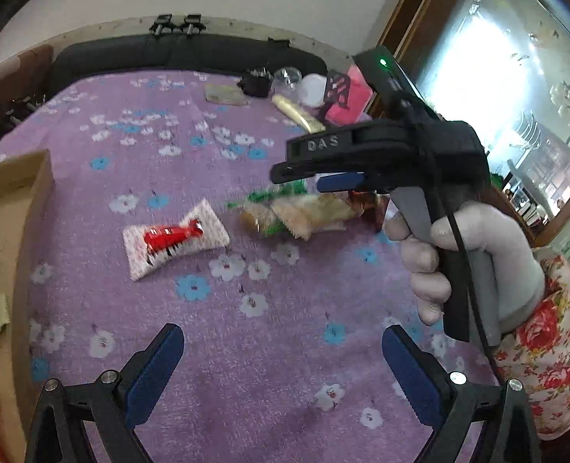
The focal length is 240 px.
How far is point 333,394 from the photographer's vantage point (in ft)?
0.407

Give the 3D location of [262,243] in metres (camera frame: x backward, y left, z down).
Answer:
(-0.195, 0.019, 0.010)

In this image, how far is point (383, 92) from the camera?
0.420 ft

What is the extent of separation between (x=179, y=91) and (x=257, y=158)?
289 millimetres

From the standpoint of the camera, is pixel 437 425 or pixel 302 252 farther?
pixel 302 252

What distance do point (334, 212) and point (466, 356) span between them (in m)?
0.213

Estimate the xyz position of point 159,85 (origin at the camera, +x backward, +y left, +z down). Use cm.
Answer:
(-40.0, 26.7, -32.5)

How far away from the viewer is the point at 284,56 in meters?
1.215

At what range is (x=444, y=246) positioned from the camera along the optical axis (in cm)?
10.8

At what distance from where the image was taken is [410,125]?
0.359 feet

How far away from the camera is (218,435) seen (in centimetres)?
8.9

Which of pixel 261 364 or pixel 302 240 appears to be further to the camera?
pixel 302 240

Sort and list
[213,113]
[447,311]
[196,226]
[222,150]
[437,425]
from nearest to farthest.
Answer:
1. [437,425]
2. [447,311]
3. [196,226]
4. [222,150]
5. [213,113]

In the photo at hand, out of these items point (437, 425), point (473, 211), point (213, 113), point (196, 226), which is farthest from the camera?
point (213, 113)

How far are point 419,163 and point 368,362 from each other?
5.40 inches

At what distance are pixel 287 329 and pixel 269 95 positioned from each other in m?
0.517

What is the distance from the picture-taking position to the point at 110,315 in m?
0.114

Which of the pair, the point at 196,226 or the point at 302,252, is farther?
the point at 302,252

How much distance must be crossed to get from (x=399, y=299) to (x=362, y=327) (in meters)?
0.058

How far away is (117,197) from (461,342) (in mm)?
372

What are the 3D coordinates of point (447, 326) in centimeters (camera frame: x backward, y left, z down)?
(-11.8, -10.3, 5.7)

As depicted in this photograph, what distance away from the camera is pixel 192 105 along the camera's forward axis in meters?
0.353

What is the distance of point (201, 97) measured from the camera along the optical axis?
1.279 feet
